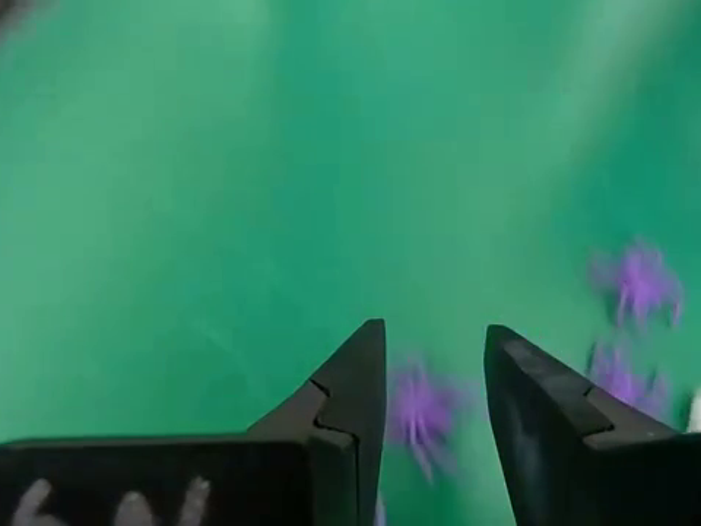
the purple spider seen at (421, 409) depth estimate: 5 in
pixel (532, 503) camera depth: 3 in
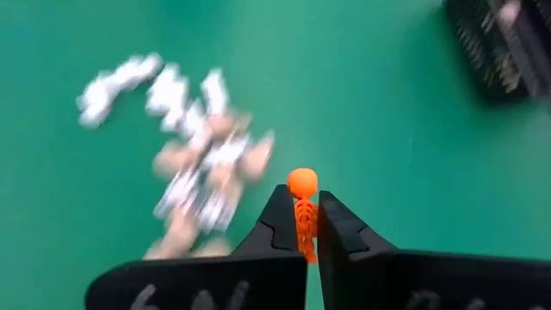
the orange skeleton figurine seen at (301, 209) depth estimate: 4 in
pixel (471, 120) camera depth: 10 in
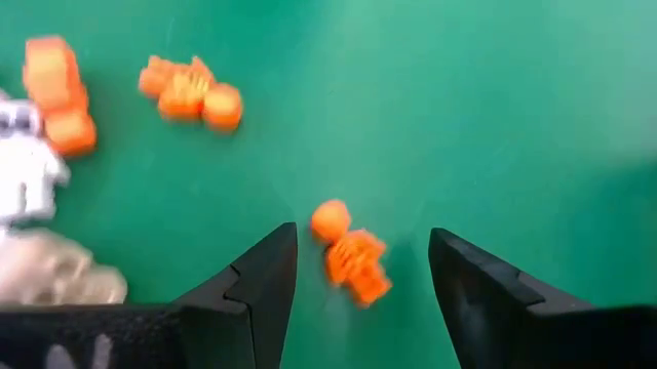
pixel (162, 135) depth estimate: 5 in
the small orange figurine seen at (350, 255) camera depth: 4 in
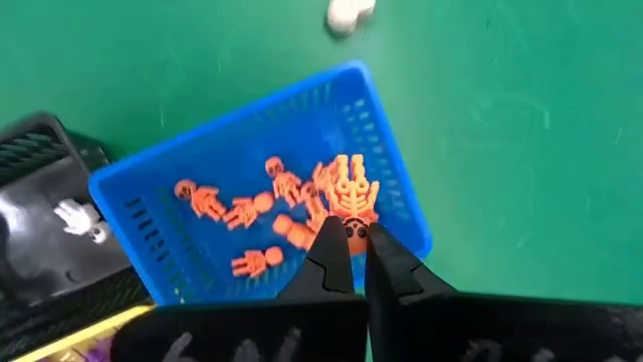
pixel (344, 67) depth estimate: 6 in
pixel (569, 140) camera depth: 9 in
